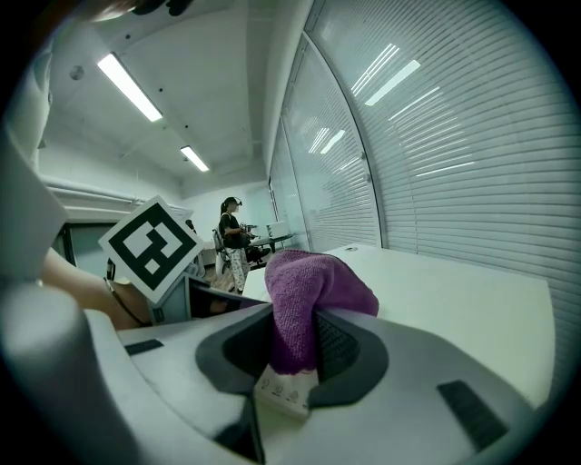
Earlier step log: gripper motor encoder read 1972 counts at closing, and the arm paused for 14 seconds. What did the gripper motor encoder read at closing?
The gripper motor encoder read 1972 counts at closing.
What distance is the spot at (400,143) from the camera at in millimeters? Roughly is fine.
357
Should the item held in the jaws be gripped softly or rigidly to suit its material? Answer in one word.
Softly
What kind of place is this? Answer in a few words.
An indoor office or lab
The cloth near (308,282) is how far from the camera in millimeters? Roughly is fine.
90
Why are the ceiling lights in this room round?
The ceiling lights aren't round; they are long, straight strips.
